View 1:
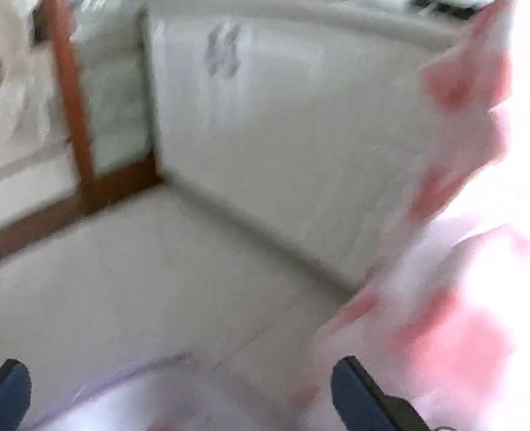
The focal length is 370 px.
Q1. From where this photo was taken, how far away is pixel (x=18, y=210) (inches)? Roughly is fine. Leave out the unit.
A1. 51

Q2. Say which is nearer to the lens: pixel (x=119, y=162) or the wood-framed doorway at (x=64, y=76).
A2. wood-framed doorway at (x=64, y=76)

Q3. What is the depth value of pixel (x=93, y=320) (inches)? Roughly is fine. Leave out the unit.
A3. 36

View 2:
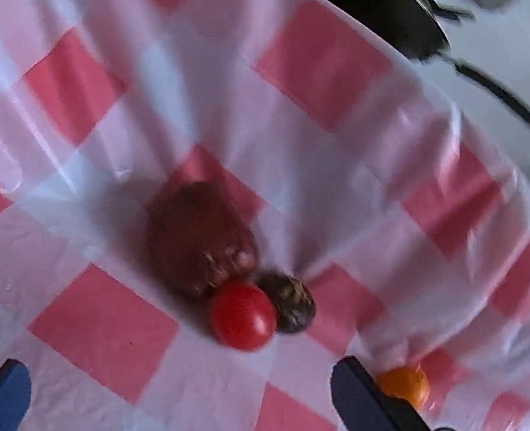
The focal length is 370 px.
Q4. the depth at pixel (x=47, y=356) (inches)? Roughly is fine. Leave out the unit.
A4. 5

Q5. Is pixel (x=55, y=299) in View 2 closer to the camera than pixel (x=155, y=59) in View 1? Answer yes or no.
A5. Yes.

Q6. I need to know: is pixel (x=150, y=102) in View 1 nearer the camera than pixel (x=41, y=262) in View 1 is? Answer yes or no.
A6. No.

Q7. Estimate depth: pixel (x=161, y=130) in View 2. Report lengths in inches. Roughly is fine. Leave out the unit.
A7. 8

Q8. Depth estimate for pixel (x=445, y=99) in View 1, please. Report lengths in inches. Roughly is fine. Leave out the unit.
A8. 12

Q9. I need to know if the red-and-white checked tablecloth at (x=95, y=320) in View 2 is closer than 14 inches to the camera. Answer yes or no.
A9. Yes.

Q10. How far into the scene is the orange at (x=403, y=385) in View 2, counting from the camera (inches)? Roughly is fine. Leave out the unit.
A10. 9

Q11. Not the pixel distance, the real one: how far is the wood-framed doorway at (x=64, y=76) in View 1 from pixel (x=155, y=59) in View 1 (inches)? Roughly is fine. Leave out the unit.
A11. 13

